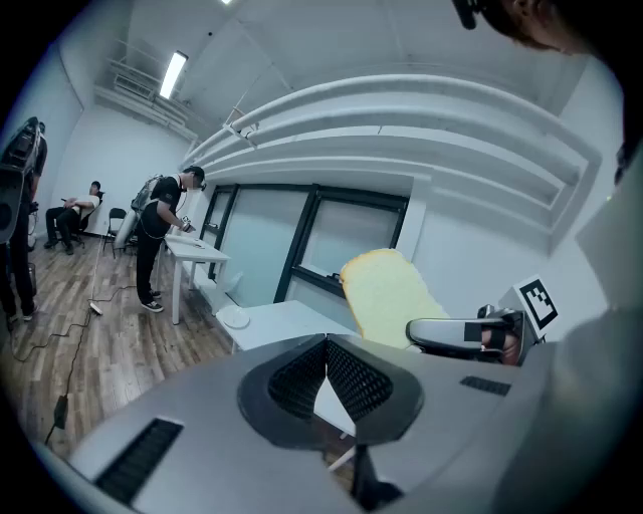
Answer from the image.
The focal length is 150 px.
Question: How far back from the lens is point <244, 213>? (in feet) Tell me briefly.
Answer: Measured from the camera, point <244, 213> is 6.8 feet away.

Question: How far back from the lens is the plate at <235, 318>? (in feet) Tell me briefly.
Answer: Measured from the camera, the plate at <235, 318> is 1.9 feet away.

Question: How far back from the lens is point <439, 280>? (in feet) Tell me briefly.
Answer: Measured from the camera, point <439, 280> is 2.4 feet away.

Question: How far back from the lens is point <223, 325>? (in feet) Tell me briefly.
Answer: Measured from the camera, point <223, 325> is 1.7 feet away.

